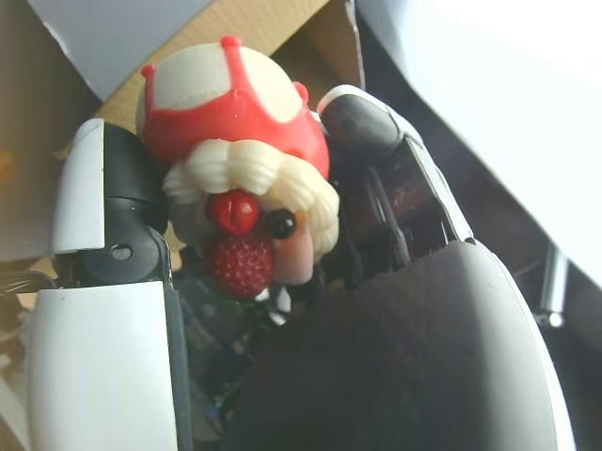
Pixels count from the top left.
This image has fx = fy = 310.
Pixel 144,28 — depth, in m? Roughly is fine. 0.16 metres
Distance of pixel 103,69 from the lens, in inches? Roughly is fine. 7 inches
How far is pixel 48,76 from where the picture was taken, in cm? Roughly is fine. 25 centimetres
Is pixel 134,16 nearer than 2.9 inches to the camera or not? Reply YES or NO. NO
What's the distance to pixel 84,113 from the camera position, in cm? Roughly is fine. 31 centimetres
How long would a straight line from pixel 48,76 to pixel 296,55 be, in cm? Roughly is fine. 23 centimetres
